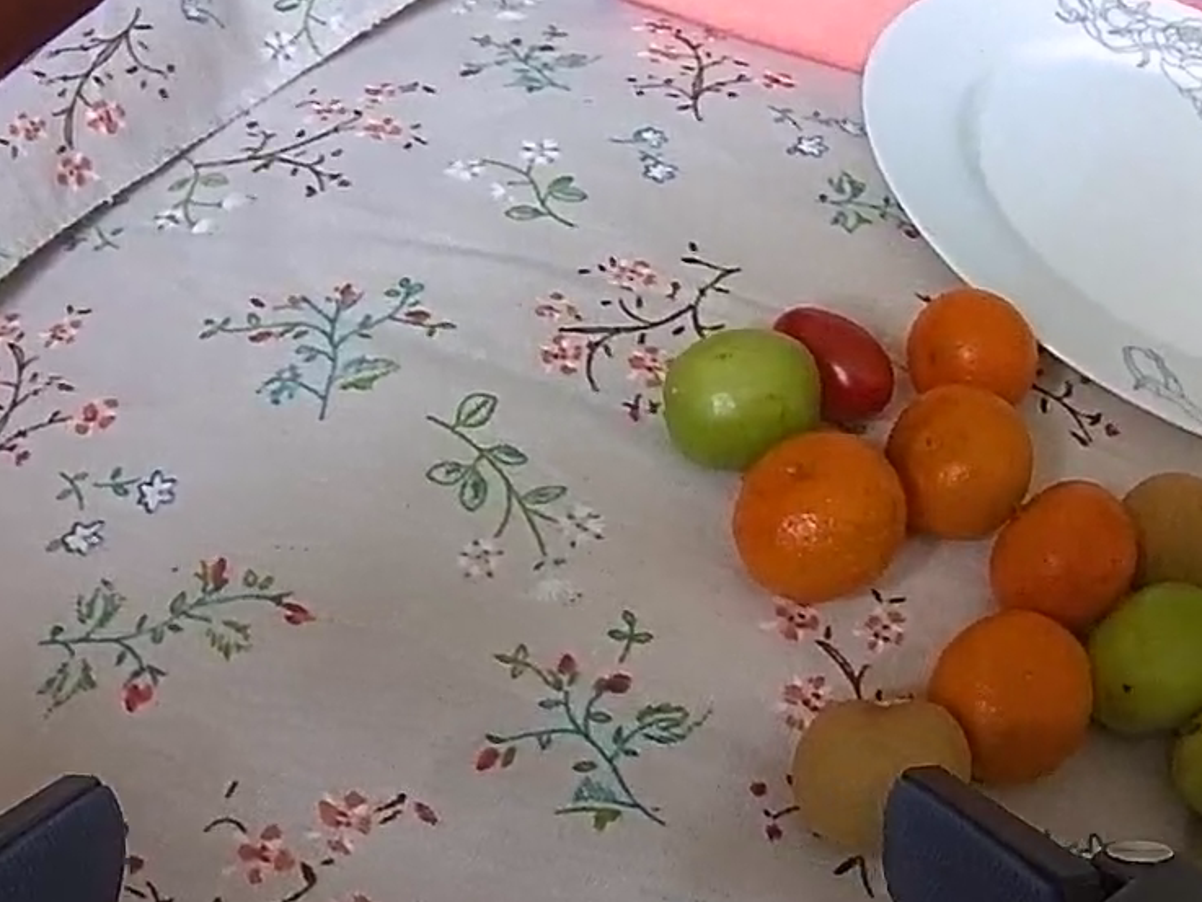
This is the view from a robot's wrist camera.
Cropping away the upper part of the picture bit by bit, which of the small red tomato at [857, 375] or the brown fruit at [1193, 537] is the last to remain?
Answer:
The brown fruit.
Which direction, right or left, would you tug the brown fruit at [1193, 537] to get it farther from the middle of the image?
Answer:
Right.
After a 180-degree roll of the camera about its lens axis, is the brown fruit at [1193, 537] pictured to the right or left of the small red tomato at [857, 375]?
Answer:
Left.
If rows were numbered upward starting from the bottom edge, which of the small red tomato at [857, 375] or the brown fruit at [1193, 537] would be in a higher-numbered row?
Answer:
The small red tomato.
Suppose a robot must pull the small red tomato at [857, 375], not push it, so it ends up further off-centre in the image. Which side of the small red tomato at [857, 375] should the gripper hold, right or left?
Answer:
Right.
